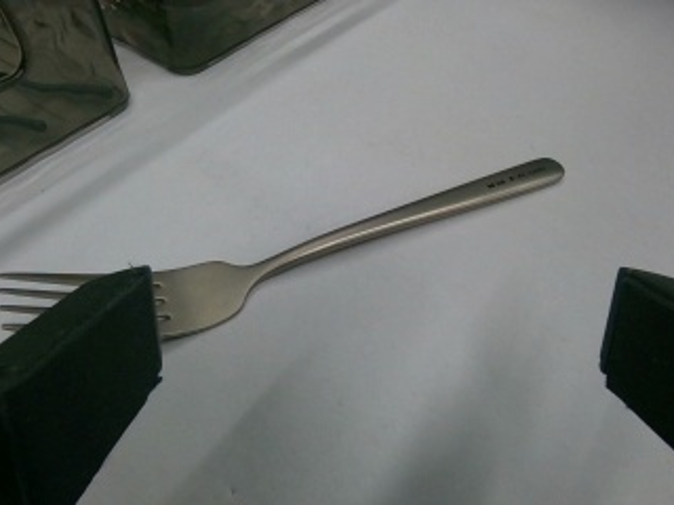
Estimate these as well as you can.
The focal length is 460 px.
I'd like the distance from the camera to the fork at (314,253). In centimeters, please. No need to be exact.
15
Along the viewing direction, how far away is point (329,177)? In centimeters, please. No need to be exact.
18
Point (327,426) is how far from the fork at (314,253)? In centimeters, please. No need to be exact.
6
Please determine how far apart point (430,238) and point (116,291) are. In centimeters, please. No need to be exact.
11
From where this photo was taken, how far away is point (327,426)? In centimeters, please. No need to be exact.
12
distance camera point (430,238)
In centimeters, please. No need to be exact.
16
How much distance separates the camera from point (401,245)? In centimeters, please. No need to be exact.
16
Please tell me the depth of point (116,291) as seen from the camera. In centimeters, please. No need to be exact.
8
